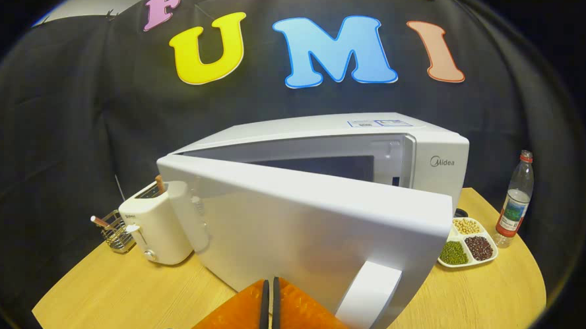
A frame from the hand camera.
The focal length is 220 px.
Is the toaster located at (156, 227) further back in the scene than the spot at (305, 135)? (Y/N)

Y

